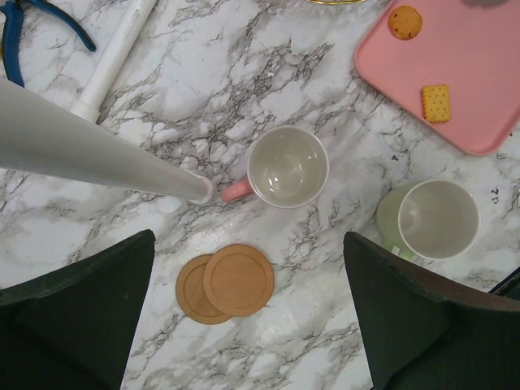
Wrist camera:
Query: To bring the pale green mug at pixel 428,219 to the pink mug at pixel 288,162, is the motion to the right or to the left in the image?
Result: left
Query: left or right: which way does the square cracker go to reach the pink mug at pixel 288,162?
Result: left
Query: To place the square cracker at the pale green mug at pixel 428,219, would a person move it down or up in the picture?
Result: down
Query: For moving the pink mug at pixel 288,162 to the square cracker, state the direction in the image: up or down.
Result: up
